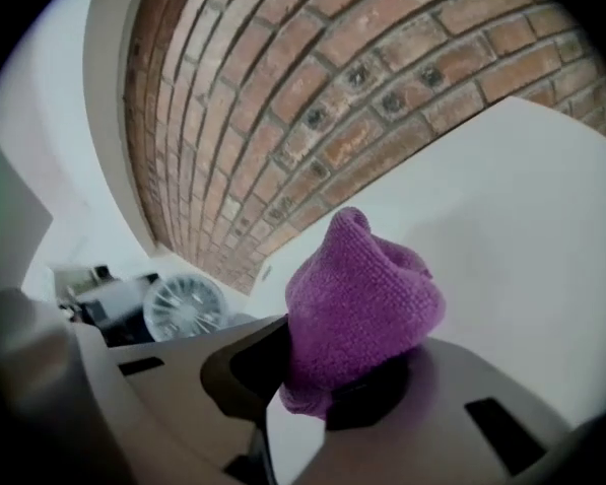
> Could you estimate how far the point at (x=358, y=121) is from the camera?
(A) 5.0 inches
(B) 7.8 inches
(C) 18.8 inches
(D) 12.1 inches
B
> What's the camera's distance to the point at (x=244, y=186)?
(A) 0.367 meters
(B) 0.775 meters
A
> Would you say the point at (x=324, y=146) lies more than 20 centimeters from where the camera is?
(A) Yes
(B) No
A
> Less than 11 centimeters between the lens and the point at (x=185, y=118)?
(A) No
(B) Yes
A
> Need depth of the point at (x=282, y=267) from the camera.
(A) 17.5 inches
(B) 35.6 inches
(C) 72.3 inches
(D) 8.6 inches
A
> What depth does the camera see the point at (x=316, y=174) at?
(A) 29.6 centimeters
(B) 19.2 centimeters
A
